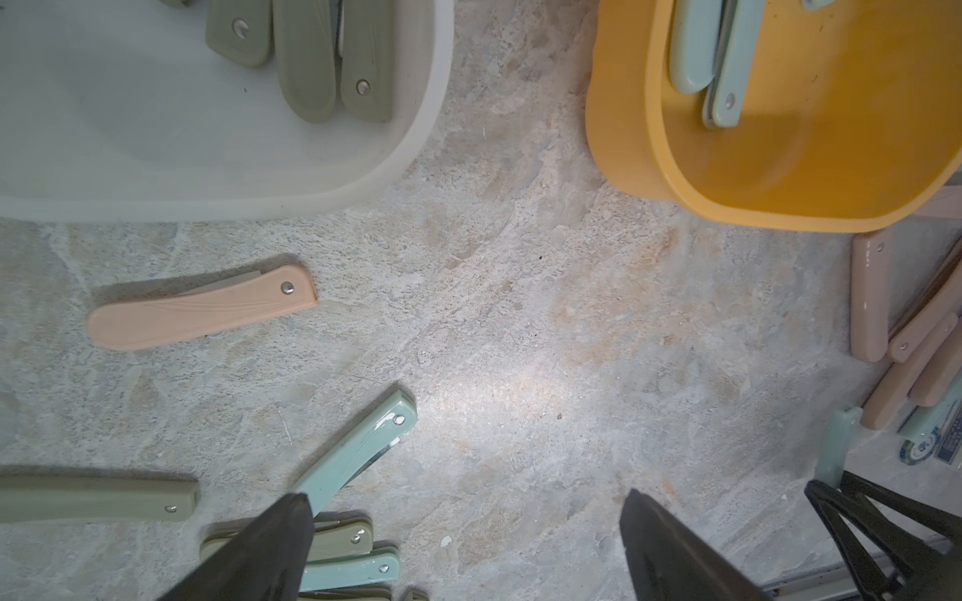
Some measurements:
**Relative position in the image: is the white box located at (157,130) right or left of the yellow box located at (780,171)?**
left

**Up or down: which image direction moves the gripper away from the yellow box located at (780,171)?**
down

